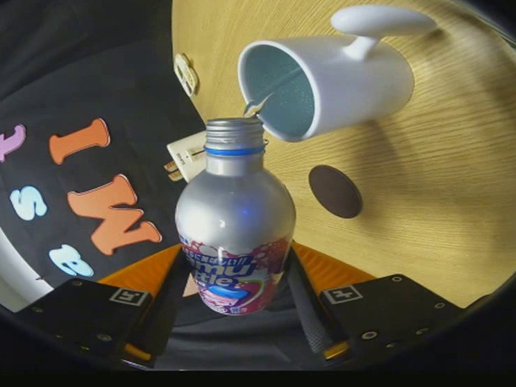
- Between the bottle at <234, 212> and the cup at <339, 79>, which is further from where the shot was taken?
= bottle
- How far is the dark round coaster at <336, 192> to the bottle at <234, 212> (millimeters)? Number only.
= 166
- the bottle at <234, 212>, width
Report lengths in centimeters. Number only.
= 5.9
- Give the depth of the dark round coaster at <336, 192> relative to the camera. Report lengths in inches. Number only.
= 8.6
